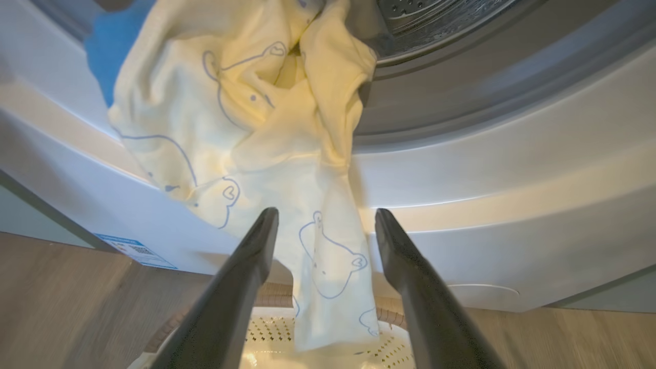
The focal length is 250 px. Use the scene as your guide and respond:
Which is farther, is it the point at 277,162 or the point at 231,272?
the point at 277,162

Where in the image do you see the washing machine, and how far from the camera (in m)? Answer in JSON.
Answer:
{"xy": [512, 168], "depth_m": 0.165}

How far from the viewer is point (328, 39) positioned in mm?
159

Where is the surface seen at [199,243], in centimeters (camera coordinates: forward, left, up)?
(28.8, 14.6, -7.4)

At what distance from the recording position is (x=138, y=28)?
11.9 cm

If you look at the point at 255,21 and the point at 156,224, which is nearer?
the point at 255,21

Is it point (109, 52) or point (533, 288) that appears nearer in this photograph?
point (109, 52)

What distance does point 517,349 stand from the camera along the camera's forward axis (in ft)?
1.211

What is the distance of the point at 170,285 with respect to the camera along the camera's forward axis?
40.4 centimetres

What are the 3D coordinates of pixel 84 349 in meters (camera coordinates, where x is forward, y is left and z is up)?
(0.348, 0.356, -0.250)

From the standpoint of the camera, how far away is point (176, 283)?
0.406m

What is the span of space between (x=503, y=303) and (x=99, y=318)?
609mm

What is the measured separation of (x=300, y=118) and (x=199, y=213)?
0.366ft

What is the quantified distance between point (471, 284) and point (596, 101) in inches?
9.64

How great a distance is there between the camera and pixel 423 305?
0.221 ft

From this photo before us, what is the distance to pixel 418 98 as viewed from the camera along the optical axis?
14.2cm

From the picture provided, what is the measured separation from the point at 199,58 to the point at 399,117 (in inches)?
4.54

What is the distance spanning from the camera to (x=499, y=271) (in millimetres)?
257
